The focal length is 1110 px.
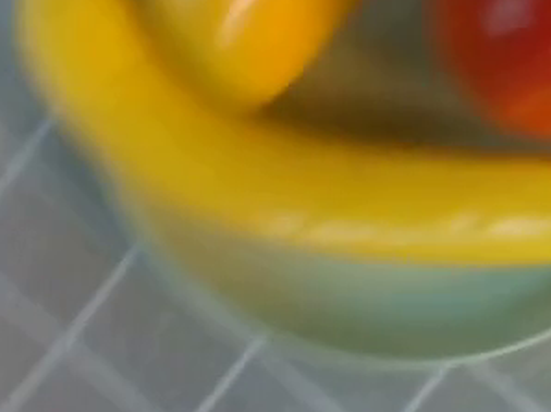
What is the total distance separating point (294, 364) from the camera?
0.313 m

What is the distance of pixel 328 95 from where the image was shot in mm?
293

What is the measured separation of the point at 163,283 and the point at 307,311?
0.047 m

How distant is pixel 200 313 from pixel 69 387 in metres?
0.045

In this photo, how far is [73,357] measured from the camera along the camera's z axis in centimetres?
32.5

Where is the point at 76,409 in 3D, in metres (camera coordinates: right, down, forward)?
(-0.057, 0.059, 0.325)

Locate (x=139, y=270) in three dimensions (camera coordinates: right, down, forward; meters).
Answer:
(-0.039, 0.019, 0.321)

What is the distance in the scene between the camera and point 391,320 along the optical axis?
293 mm

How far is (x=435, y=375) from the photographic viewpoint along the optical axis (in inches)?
11.91

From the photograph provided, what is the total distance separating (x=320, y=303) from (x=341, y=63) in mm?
64

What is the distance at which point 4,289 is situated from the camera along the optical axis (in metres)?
0.329

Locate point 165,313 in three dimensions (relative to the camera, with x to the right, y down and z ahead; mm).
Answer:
(-31, 31, 319)

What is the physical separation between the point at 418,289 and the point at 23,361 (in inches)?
4.69

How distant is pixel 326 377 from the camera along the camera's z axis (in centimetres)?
31.1

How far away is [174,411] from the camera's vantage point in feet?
1.048

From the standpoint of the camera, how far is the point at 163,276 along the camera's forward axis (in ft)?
1.047

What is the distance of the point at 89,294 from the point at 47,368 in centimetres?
2.5
